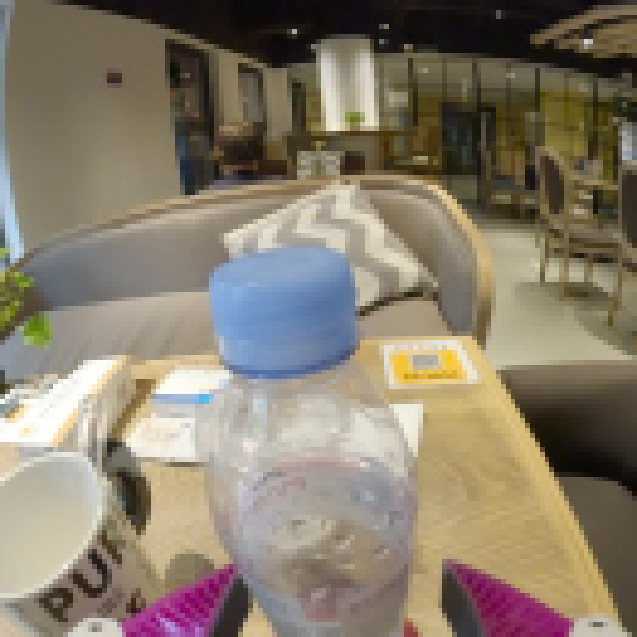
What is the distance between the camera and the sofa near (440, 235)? About 1161 mm.
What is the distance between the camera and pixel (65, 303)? About 1541 mm.
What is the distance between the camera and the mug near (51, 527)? About 177 mm.
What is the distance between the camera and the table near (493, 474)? About 306 mm.
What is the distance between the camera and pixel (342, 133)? About 4239 mm.
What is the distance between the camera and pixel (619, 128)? About 4832 mm.
